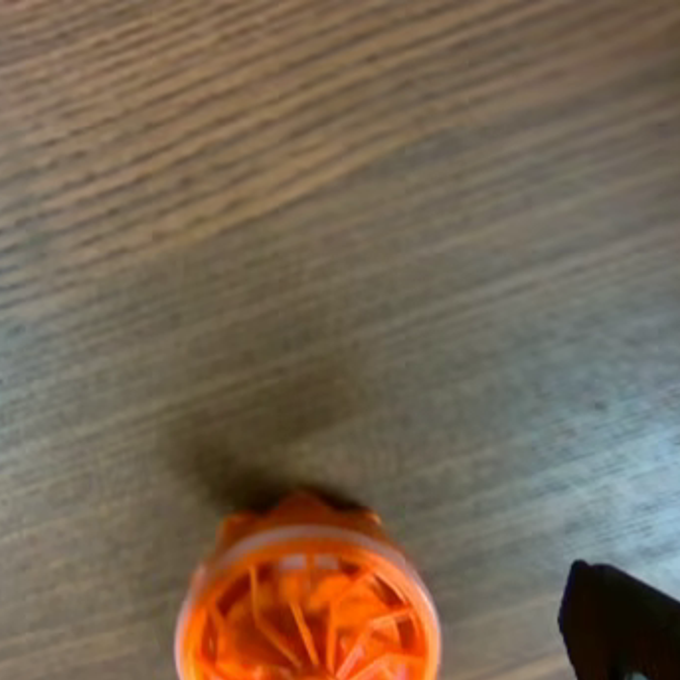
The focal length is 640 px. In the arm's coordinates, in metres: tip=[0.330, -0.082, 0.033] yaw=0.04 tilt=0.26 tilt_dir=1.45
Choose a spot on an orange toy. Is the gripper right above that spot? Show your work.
Orange toy: at (307, 621)
Spot straight below the gripper: (264, 476)
Offset right in the picture ≈ 0.007 m
Offset up in the picture ≈ -0.018 m
Picture right, in the arm's axes = (cos(yaw), sin(yaw)) = (cos(0.04), sin(0.04)) = (0.999, 0.040)
Picture up, in the arm's axes = (-sin(yaw), cos(yaw)) = (-0.040, 0.999)
Move = offset right × picture right + offset up × picture up = 0.007 × (0.999, 0.040) + (-0.018) × (-0.040, 0.999) = (0.008, -0.018) m
Target = tip + move = (0.330, -0.082) + (0.008, -0.018) = (0.338, -0.100) m
Distance to move = √(0.008² + (-0.018)²) = 0.01970 m
Lined up (within 0.02 m)? 0.01970 < 0.02, so yes
